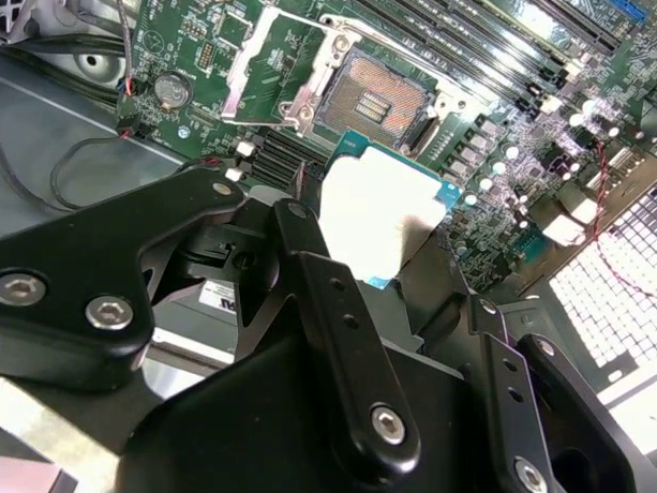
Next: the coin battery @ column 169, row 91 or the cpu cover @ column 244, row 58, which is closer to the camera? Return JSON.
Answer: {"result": "cpu cover"}
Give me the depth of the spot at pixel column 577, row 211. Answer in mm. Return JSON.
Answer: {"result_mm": 272}
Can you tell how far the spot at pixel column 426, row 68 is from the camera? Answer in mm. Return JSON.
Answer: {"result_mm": 247}
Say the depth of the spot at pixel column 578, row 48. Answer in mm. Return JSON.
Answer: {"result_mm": 239}
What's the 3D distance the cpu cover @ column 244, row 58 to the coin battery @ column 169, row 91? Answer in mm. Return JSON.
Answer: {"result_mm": 83}
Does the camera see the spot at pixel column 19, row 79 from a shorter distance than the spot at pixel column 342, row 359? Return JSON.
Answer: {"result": false}
